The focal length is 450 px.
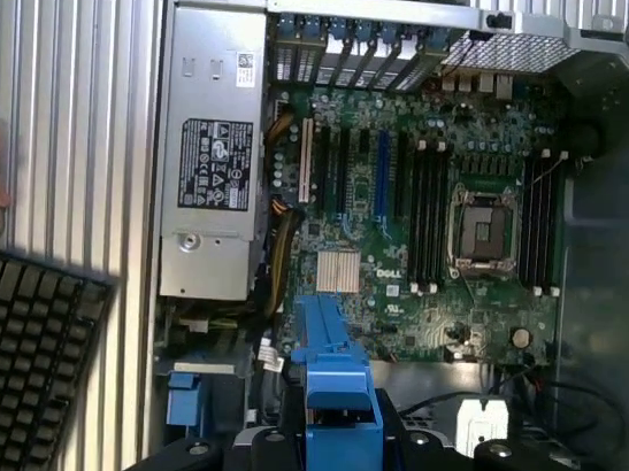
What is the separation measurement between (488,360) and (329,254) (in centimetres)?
21.3

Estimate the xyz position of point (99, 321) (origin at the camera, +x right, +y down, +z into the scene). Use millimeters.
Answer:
(-225, 90, 467)

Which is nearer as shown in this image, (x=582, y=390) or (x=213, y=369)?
(x=213, y=369)

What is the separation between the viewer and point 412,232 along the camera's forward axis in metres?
0.487

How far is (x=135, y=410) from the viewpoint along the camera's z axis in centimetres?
49.0

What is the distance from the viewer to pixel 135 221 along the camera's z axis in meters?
0.482

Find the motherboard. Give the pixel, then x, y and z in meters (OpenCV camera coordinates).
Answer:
(427, 232), at (0.120, -0.003, 0.489)

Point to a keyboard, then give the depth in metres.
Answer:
[6, 371], 0.446 metres

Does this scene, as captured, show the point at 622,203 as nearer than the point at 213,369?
No

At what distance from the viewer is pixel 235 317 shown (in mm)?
411

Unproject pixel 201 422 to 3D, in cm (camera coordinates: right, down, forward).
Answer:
(-9.4, 15.7, 37.7)

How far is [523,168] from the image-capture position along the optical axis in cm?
49.8

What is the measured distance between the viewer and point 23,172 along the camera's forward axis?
469 mm

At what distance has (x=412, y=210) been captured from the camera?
48.7 cm

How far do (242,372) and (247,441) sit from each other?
0.259 m

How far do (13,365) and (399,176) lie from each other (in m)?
0.442

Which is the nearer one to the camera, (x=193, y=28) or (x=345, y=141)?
(x=193, y=28)

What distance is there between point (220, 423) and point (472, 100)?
434 millimetres

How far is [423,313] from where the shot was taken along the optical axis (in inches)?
19.43
